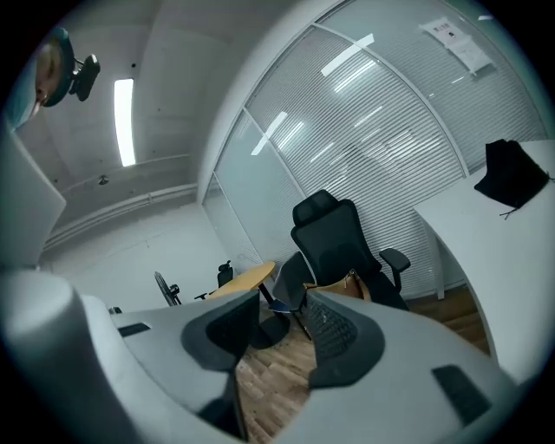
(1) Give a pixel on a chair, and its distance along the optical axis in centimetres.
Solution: [334, 238], 88.8 centimetres
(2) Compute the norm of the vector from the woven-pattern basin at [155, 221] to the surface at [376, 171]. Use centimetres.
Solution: I can't tell, because I don't see any woven-pattern basin.
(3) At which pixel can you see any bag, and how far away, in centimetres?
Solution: [340, 285], 60.6 centimetres
